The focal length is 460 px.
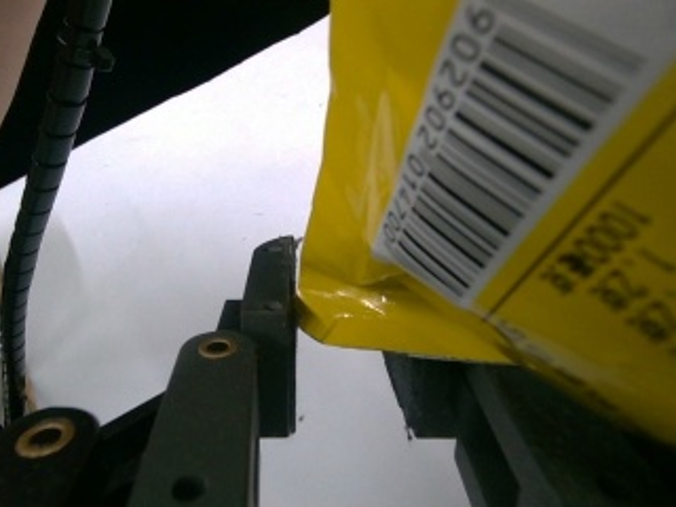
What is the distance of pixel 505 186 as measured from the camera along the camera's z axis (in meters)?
0.054

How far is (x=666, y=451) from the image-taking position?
0.192ft

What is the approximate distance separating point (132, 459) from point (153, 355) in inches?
7.27

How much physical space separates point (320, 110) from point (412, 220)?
302 mm

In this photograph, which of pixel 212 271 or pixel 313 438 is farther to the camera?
pixel 212 271

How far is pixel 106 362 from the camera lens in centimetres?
23.5

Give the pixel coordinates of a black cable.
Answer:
(49, 159)

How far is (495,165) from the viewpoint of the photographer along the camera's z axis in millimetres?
53

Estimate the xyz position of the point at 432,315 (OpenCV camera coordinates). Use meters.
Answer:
(0.015, 0.010, 0.074)

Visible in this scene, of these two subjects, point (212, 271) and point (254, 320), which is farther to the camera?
point (212, 271)

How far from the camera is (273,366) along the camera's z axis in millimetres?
78

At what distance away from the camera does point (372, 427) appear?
7.70 inches

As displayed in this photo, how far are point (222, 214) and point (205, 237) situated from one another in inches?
0.80

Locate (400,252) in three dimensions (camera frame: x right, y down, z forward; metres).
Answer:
(0.009, 0.000, 0.072)

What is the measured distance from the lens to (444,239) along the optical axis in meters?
0.064

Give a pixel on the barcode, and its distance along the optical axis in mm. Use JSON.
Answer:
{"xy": [510, 138], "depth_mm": 50}

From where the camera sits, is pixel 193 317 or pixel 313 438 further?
pixel 193 317

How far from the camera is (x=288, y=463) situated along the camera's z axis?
191 millimetres

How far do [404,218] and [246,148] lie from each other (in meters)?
0.286
